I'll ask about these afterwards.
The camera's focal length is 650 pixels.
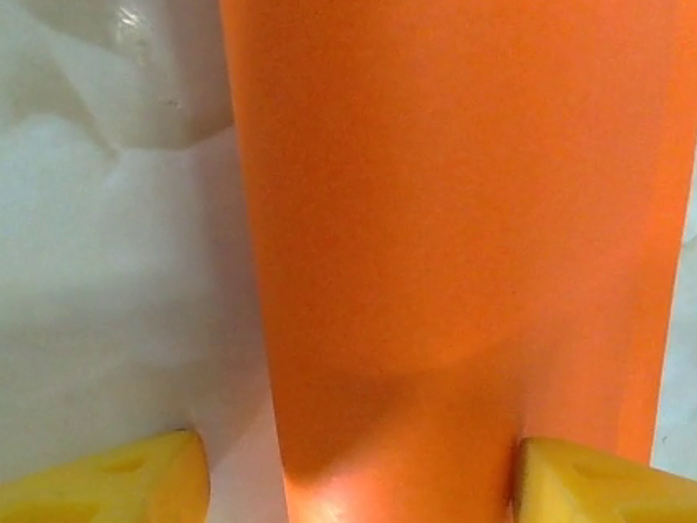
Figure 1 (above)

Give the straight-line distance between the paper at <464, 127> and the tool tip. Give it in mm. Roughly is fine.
51 mm.

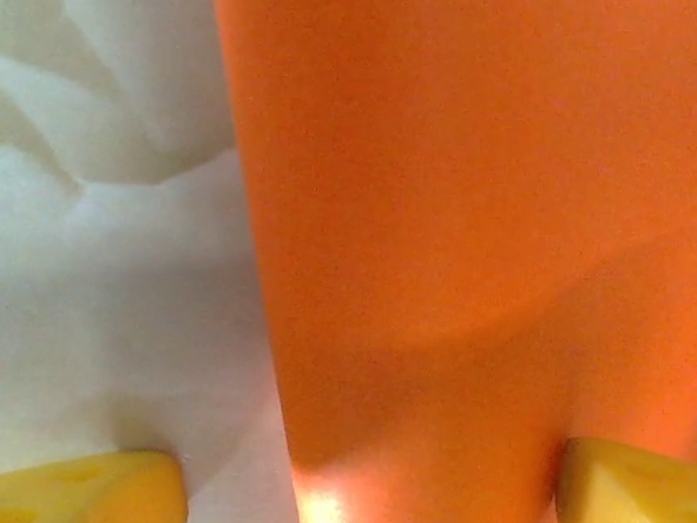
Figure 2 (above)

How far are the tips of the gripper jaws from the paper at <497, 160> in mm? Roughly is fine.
49 mm.

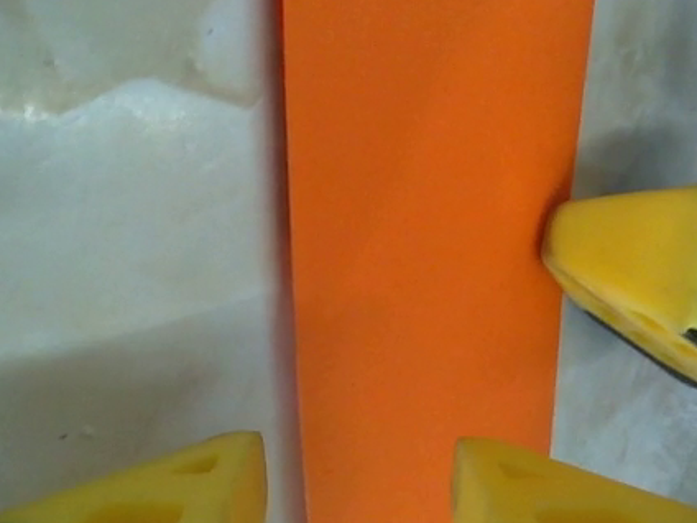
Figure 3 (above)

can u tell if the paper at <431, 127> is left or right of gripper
Right.

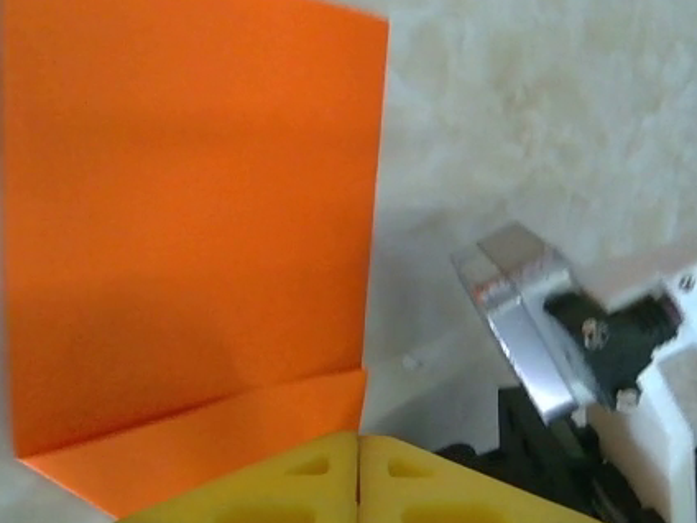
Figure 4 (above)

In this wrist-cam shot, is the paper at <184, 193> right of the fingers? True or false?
False.

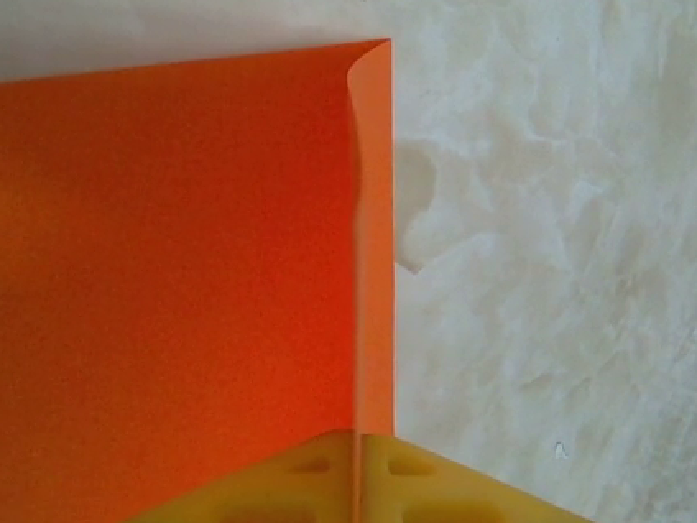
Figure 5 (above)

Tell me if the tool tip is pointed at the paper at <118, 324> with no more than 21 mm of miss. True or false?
False.

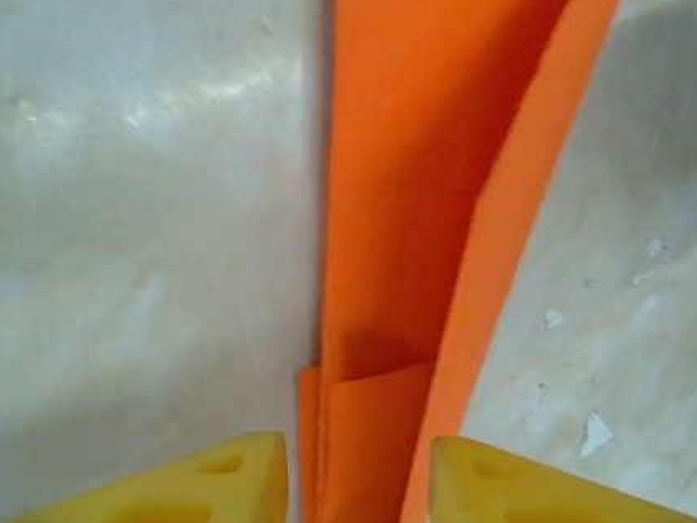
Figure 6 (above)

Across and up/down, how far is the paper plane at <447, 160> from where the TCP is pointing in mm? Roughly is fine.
18 mm right; 25 mm up.

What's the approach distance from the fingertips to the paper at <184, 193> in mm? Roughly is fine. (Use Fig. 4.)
67 mm.

